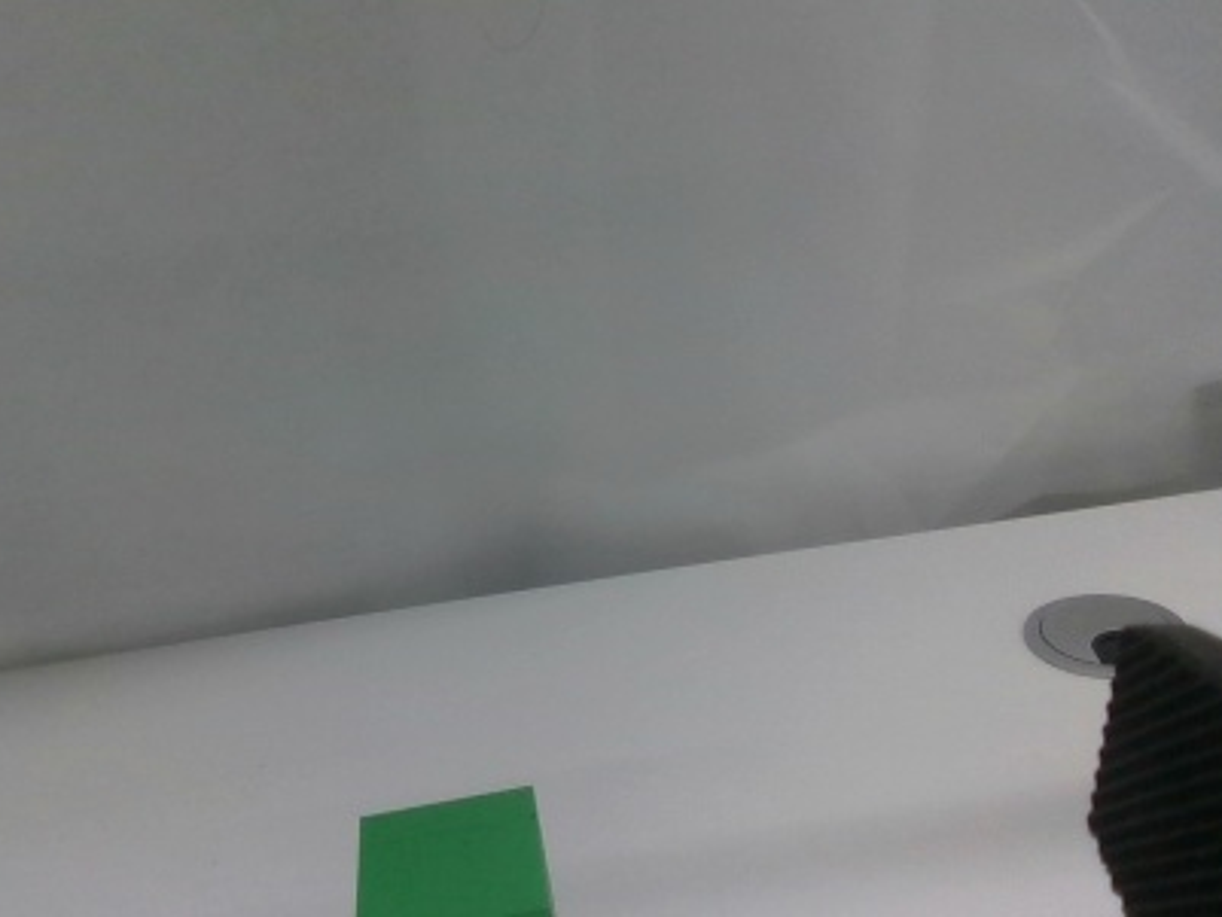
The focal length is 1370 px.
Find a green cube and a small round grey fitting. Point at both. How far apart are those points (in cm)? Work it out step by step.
Green cube: pixel (449, 854), depth ≈ 38.3 cm
Small round grey fitting: pixel (1074, 629), depth ≈ 51.9 cm
Offset in the image plane ≈ 23.6 cm
Depth offset = 51.9 - 38.3 = 13.6 cm
Distance = √(offset in the image plane² + depth offset²) = √(23.6² + 13.6²) = 27.2 cm
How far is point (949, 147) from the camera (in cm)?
59.1
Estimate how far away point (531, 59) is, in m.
0.554
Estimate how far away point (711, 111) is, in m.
0.571
